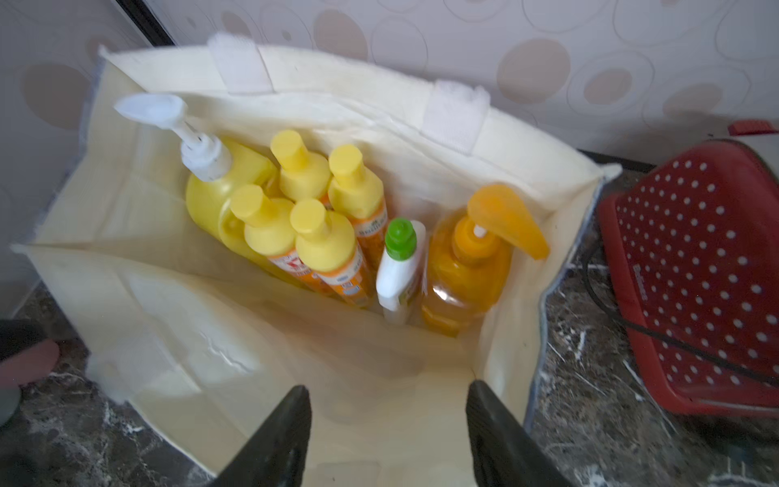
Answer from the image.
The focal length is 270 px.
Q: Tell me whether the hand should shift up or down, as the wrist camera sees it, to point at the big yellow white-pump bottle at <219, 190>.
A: up
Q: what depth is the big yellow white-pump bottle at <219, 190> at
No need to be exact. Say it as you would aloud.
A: twenty-five centimetres
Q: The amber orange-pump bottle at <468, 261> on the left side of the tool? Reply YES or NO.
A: NO
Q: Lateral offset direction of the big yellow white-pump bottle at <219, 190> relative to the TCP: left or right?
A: left
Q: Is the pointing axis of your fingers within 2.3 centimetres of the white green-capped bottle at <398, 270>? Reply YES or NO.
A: NO
